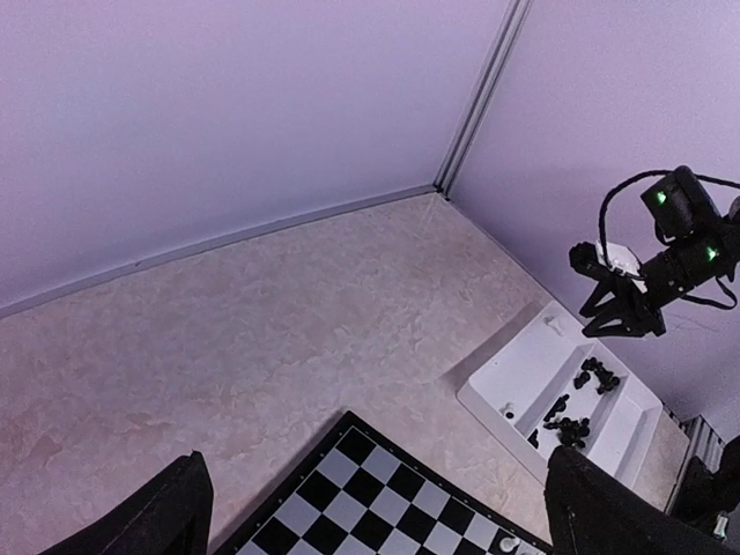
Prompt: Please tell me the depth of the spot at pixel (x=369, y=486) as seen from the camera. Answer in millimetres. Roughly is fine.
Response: 363

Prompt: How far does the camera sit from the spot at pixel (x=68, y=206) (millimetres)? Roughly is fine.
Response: 389

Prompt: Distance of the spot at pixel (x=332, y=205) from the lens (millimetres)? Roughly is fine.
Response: 723

